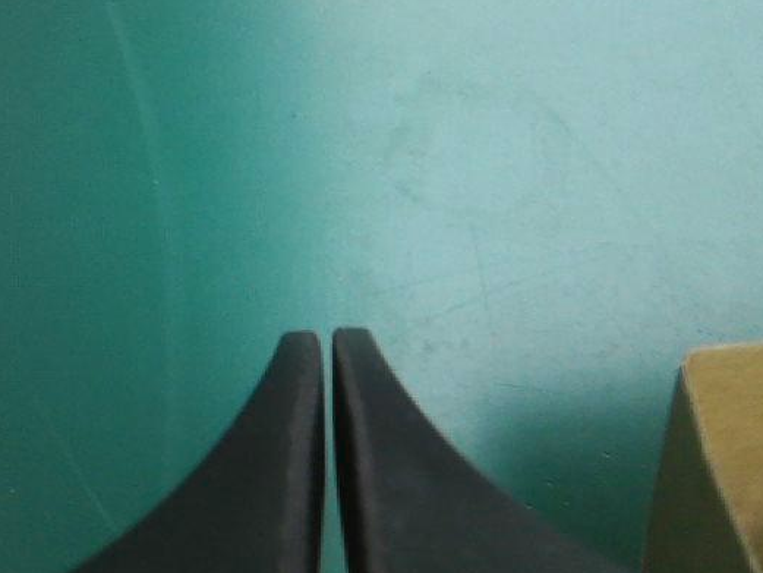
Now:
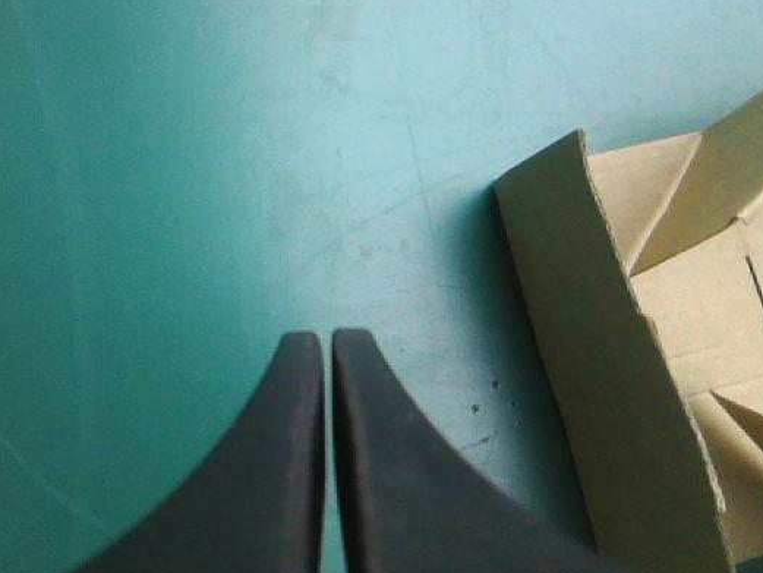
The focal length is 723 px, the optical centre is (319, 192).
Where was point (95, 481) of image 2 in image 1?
hidden
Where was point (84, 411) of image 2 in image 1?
[167, 475]
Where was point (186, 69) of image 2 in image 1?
[280, 176]
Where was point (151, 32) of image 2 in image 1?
[252, 144]
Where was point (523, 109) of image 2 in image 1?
[582, 226]
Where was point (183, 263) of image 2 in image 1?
[265, 345]
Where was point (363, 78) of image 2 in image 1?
[434, 190]
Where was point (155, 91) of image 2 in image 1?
[252, 193]
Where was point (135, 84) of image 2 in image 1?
[235, 186]
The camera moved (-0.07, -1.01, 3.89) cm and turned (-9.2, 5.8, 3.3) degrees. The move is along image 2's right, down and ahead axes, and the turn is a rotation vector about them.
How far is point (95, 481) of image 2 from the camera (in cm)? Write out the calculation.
In image 1: hidden, so can't triangulate
Depth by eye ≈ 29.1 cm
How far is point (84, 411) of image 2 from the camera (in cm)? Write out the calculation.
In image 1: (167, 475)
Lens distortion: small
Corrected for the turn = (167, 475) rotated by (9.2, -5.8, -3.3) degrees = (111, 363)
Disparity in y = 363 − 411 = -48 px
Pixels from centre = 363 − 192 = 171 px
Depth = (focal length × move down − pixels from centre × move ahead) / disparity = (723 × (-1.01) − 171 × 3.89) / (-48) = (-730.23 − 665.19) / (-48) = -1395.42 / (-48) = 29.1 cm
